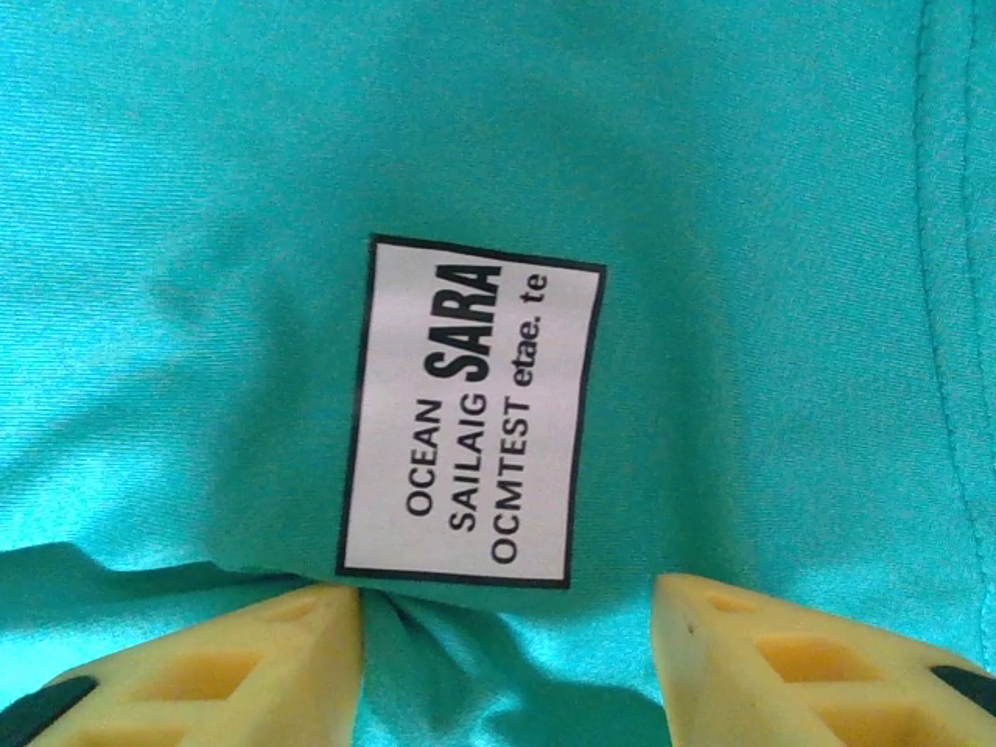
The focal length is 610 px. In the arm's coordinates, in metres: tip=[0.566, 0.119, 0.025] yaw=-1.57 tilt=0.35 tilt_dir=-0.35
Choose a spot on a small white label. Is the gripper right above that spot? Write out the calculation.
Small white label: pixel (478, 335)
Spot straight below the gripper: (510, 603)
Gap right in the picture ~ -0.003 m
Gap up in the picture ~ 0.042 m
Picture right, in the arm's axes = (cos(yaw), sin(yaw)) = (cos(-1.57), sin(-1.57)) = (0.001, -1.000)
Picture up, in the arm's axes = (-sin(yaw), cos(yaw)) = (1.000, 0.001)
Move = gap right * picture right + gap up * picture up = -0.003 * (0.001, -1.000) + 0.042 * (1.000, 0.001) = (0.042, 0.003) m
Target = tip + move = (0.566, 0.119) + (0.042, 0.003) = (0.608, 0.122) m
Distance to move = sqrt(0.042**2 + 0.003**2) = 0.042 m
Lined up (within 0.02 m)? 0.042 >= 0.02, so no
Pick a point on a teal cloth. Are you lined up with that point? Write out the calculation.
Teal cloth: pixel (772, 170)
Spot straight below the gripper: (510, 603)
Gap right in the picture ~ 0.042 m
Gap up in the picture ~ 0.066 m
Picture right, in the arm's axes = (cos(yaw), sin(yaw)) = (cos(-1.57), sin(-1.57)) = (0.001, -1.000)
Picture up, in the arm's axes = (-sin(yaw), cos(yaw)) = (1.000, 0.001)
Move = gap right * picture right + gap up * picture up = 0.042 * (0.001, -1.000) + 0.066 * (1.000, 0.001) = (0.066, -0.042) m
Target = tip + move = (0.566, 0.119) + (0.066, -0.042) = (0.632, 0.077) m
Distance to move = sqrt(0.066**2 + (-0.042)**2) = 0.078 m
Lined up (within 0.02 m)? 0.078 >= 0.02, so no
